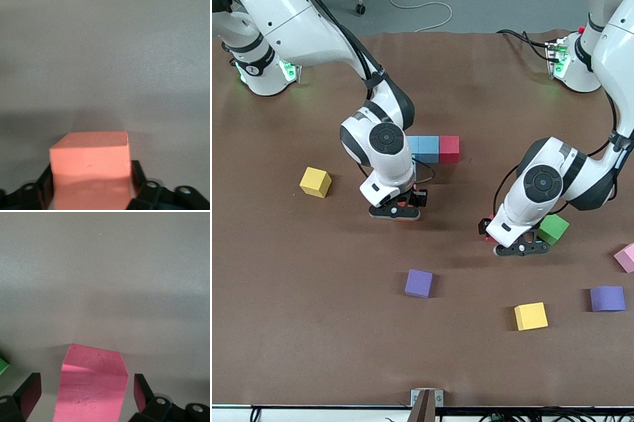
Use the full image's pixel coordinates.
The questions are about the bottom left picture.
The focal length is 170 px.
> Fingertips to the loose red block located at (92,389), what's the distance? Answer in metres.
Estimated at 0.011 metres.
